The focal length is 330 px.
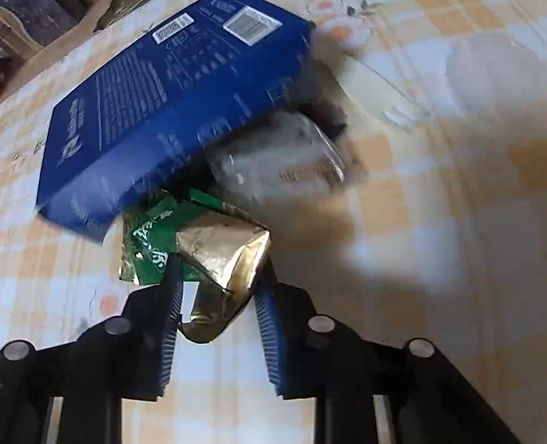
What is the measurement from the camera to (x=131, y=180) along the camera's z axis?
0.13 meters

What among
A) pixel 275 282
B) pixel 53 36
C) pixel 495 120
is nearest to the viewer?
pixel 275 282

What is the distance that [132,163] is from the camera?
0.421ft

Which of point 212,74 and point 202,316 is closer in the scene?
point 202,316

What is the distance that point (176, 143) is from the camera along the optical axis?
0.417 ft

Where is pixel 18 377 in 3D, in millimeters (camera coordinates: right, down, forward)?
(-54, 37, 52)

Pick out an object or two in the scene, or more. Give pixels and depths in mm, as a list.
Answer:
- tablecloth (488,268): 111 mm
- green-and-gold wrapper (211,262): 108 mm
- blue box (173,93): 135 mm

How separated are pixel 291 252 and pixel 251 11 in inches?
4.78

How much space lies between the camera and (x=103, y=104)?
0.16 metres

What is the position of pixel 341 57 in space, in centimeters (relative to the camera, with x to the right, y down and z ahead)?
(4.2, -9.2, 17.4)

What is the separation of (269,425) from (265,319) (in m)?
0.06

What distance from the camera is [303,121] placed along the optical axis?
136 mm

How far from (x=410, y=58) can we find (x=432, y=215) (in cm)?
9.1

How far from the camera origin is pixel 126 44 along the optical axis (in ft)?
0.91

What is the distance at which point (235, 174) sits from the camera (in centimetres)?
13.2

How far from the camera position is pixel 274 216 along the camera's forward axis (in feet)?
0.49

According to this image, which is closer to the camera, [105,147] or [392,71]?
[105,147]

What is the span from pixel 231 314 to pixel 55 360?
0.06 meters
